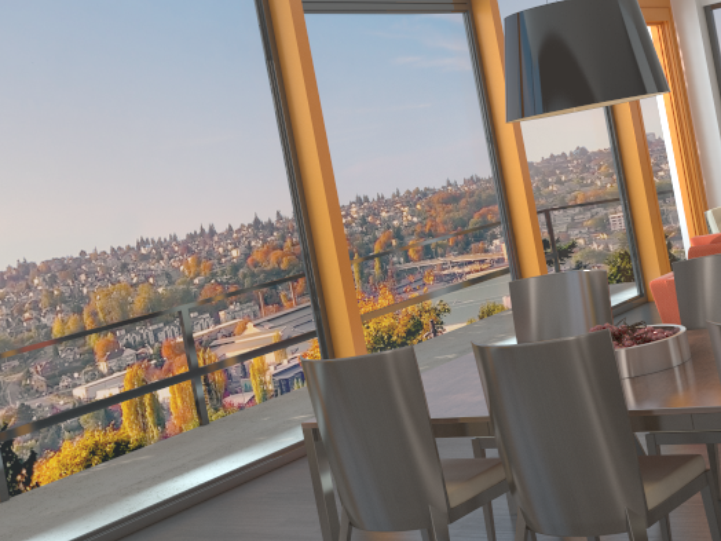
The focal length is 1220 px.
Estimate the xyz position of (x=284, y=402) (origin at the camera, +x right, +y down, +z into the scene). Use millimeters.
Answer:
(-435, 758, 7193)

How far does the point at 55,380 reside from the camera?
19.8 feet

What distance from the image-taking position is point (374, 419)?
152 inches

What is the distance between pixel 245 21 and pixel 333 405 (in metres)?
3.88

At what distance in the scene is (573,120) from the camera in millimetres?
10095

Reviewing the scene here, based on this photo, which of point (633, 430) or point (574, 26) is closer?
point (633, 430)

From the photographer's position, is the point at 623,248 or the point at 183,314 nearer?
the point at 183,314

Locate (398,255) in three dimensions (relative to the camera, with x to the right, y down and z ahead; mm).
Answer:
(253, -102, 8128)

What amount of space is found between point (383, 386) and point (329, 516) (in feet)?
2.36

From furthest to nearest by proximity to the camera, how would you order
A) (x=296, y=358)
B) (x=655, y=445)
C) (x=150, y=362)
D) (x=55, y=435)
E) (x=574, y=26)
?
(x=296, y=358)
(x=150, y=362)
(x=55, y=435)
(x=655, y=445)
(x=574, y=26)

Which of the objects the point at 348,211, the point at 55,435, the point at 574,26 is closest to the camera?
the point at 574,26

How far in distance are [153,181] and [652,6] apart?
244 inches

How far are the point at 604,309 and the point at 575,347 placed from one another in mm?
1619

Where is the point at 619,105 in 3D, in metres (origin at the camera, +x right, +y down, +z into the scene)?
(2.28, -1.45, 10.55)

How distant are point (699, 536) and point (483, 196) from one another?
15.7 feet

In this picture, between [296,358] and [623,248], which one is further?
[623,248]

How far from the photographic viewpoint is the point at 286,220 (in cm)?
735

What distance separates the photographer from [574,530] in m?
3.51

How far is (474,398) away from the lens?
4116 millimetres

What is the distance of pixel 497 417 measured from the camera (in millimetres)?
3581

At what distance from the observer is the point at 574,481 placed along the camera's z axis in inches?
136

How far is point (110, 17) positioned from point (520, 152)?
3625mm

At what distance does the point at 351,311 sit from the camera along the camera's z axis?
7422mm
